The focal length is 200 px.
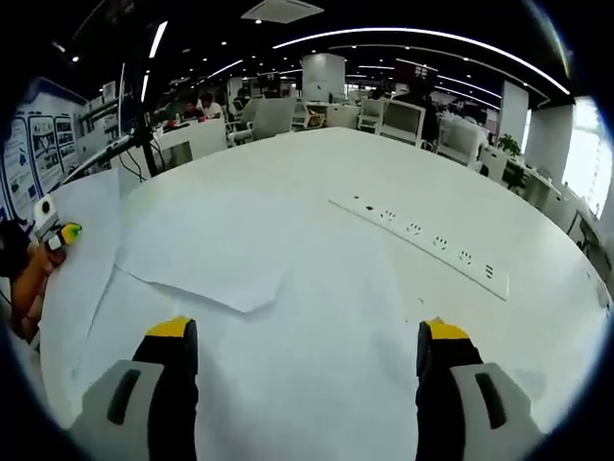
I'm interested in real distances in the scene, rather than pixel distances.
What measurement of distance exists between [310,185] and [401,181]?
0.192m

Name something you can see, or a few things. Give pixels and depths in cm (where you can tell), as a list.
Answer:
- papers (216,250): 21.5 cm
- white tabletop (537,240)

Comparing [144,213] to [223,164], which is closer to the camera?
[144,213]

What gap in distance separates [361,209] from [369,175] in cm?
14.5

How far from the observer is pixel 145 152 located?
54.0 centimetres

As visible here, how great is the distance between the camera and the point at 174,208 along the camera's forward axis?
0.292 metres

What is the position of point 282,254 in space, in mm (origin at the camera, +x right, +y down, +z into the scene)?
(-26, 22, 213)

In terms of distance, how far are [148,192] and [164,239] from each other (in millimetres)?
243

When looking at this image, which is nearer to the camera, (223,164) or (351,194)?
(351,194)

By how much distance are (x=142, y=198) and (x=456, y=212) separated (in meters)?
0.639

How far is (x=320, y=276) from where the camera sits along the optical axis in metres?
0.190

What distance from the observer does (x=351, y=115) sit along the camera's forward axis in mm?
2994

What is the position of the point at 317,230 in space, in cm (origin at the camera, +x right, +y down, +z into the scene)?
(1.2, -0.3, 24.4)

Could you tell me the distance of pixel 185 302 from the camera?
15.8 centimetres

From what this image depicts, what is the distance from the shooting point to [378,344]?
13.3cm

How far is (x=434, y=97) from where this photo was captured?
14.777ft

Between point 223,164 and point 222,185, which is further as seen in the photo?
point 223,164

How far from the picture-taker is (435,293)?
166 mm
